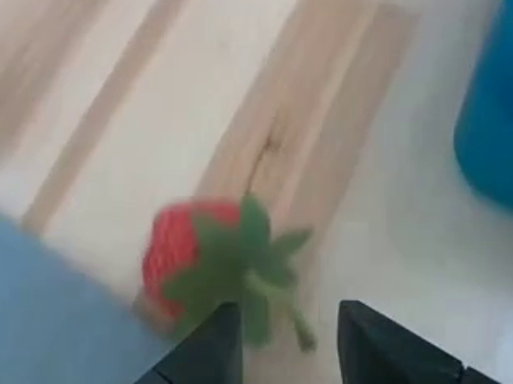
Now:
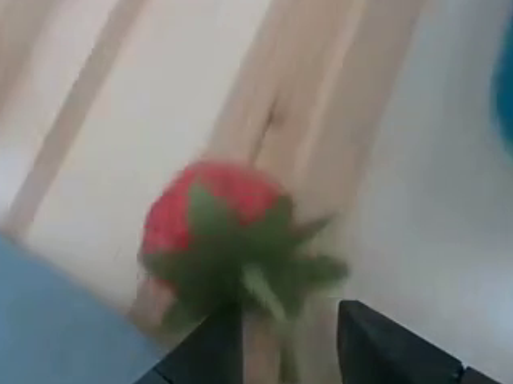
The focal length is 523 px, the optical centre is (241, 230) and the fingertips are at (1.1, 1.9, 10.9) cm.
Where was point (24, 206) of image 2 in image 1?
[42, 208]
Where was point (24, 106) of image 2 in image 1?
[46, 119]
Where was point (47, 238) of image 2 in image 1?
[61, 238]
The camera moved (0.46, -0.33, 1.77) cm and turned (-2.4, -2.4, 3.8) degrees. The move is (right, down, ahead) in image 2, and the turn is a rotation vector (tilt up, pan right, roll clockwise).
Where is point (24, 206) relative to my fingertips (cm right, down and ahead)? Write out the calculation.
Same point in image 1: (42, 208)
Lens distortion: small
Corrected for the turn = (42, 208) rotated by (2.4, 2.4, -3.8) degrees = (65, 199)
Shift in x = 65 - 24 = 41 px
Pixels from centre = 65 - 241 = -176 px
Depth = (focal length * move right - pixels from centre * move ahead) / shift = (523 * 0.46 - (-176) * 1.77) / 41 = (240.58 - (-311.52)) / 41 = 552.1 / 41 = 13.5 cm
Right of the camera = (x - centre x) * depth / focal length = (24 - 241) * 13.5 / 523 = -5.6 cm
Down from the camera = (y - centre y) * depth / focal length = (206 - 230) * 13.5 / 523 = -0.6 cm
From the fingertips = (right, down, depth) - fingertips = (-5.6, -0.6, 13.5) - (1.1, 1.9, 10.9) = (-6.7, -2.5, 2.6) cm
Would the fingertips close on that exact spot? no
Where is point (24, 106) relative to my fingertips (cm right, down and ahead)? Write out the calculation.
Same point in image 1: (46, 119)
Lens distortion: small
Corrected for the turn = (46, 119) rotated by (2.4, 2.4, -3.8) degrees = (61, 110)
Shift in x = 61 - 24 = 37 px
Pixels from centre = 61 - 241 = -180 px
Depth = (focal length * move right - pixels from centre * move ahead) / shift = (523 * 0.46 - (-180) * 1.77) / 37 = (240.58 - (-318.6)) / 37 = 559.18 / 37 = 15.1 cm
Right of the camera = (x - centre x) * depth / focal length = (24 - 241) * 15.1 / 523 = -6.3 cm
Down from the camera = (y - centre y) * depth / focal length = (106 - 230) * 15.1 / 523 = -3.6 cm
From the fingertips = (right, down, depth) - fingertips = (-6.3, -3.6, 15.1) - (1.1, 1.9, 10.9) = (-7.4, -5.5, 4.2) cm
Would the fingertips close on that exact spot? no
